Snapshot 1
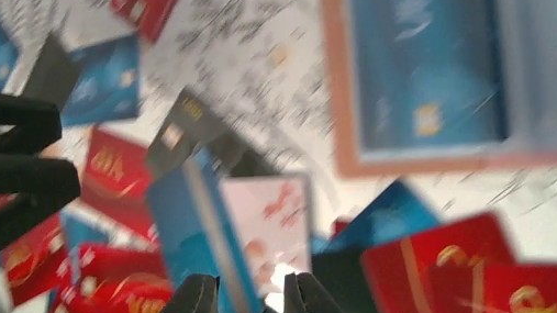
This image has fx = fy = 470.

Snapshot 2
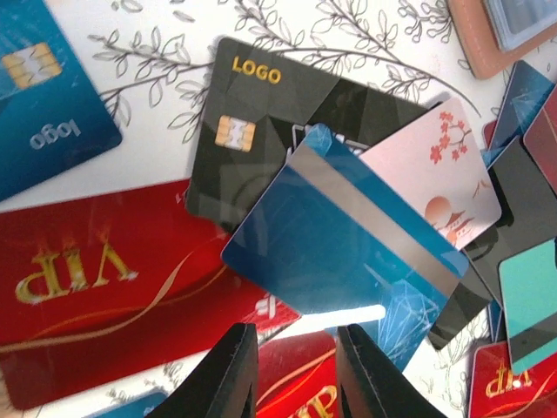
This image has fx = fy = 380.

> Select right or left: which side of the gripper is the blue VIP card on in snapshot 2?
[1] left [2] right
2
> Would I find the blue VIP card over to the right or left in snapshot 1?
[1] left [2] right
1
